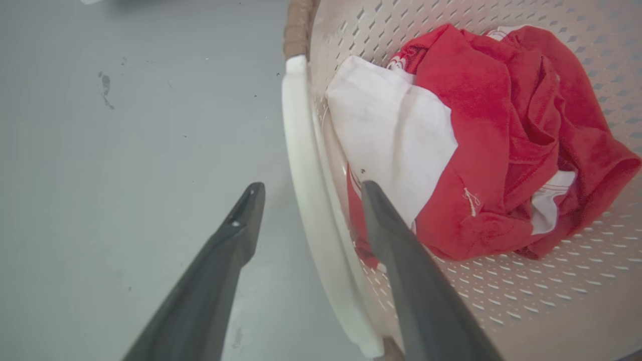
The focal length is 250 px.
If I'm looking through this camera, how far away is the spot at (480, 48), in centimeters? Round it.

22 centimeters

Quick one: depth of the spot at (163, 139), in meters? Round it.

0.26 meters

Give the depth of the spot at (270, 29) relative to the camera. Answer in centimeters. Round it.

28 centimeters

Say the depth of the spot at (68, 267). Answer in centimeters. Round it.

25 centimeters

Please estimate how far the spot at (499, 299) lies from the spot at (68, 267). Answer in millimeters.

401 millimeters

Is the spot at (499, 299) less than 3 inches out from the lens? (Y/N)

N

